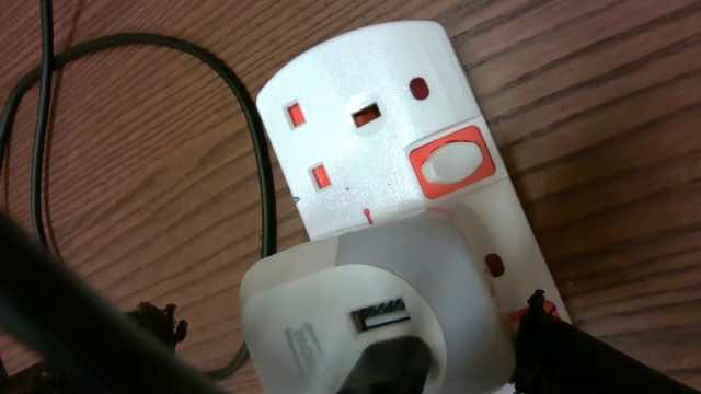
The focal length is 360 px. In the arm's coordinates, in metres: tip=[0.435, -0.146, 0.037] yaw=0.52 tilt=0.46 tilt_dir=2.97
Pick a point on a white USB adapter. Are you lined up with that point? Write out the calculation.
White USB adapter: pixel (372, 306)
Spot straight below the gripper: (346, 325)
Error right in the picture ~ 0.011 m
Error up in the picture ~ 0.012 m
Picture right, in the arm's axes = (cos(yaw), sin(yaw)) = (cos(0.52), sin(0.52)) = (0.868, 0.497)
Picture up, in the arm's axes = (-sin(yaw), cos(yaw)) = (-0.497, 0.868)
Move = error right * picture right + error up * picture up = 0.011 * (0.868, 0.497) + 0.012 * (-0.497, 0.868) = (0.004, 0.016) m
Target = tip + move = (0.435, -0.146) + (0.004, 0.016) = (0.439, -0.130) m
Distance to move = sqrt(0.004**2 + 0.016**2) = 0.016 m
Lined up (within 0.02 m)? 0.016 < 0.02, so yes
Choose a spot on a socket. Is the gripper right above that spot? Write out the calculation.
Socket: pixel (362, 130)
Spot straight below the gripper: (346, 325)
Error right in the picture ~ -0.003 m
Error up in the picture ~ 0.053 m
Picture right, in the arm's axes = (cos(yaw), sin(yaw)) = (cos(0.52), sin(0.52)) = (0.868, 0.497)
Picture up, in the arm's axes = (-sin(yaw), cos(yaw)) = (-0.497, 0.868)
Move = error right * picture right + error up * picture up = -0.003 * (0.868, 0.497) + 0.053 * (-0.497, 0.868) = (-0.029, 0.045) m
Target = tip + move = (0.435, -0.146) + (-0.029, 0.045) = (0.406, -0.101) m
Distance to move = sqrt((-0.029)**2 + 0.045**2) = 0.054 m
Lined up (within 0.02 m)? 0.054 >= 0.02, so no
